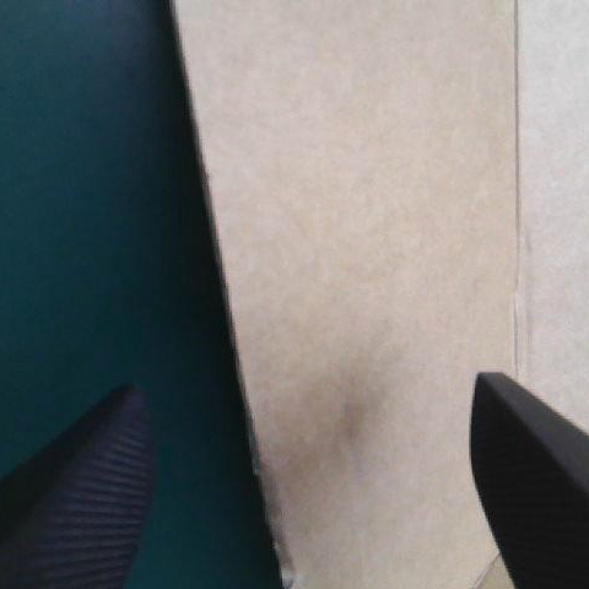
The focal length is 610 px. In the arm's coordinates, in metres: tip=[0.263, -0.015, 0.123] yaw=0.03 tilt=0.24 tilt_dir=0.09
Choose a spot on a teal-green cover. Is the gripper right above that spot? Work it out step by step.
Teal-green cover: at (68, 273)
Where the gripper would land: (304, 406)
Offset right in the picture ~ -0.047 m
Offset up in the picture ~ 0.018 m
Picture right, in the arm's axes = (cos(yaw), sin(yaw)) = (cos(0.03), sin(0.03)) = (1.000, 0.030)
Picture up, in the arm's axes = (-sin(yaw), cos(yaw)) = (-0.030, 1.000)
Move = offset right * picture right + offset up * picture up = -0.047 * (1.000, 0.030) + 0.018 * (-0.030, 1.000) = (-0.048, 0.017) m
Target = tip + move = (0.263, -0.015) + (-0.048, 0.017) = (0.215, 0.002) m
Length of the move = sqrt((-0.048)**2 + 0.017**2) = 0.051 m
Lined up (within 0.02 m)? 0.051 >= 0.02, so no
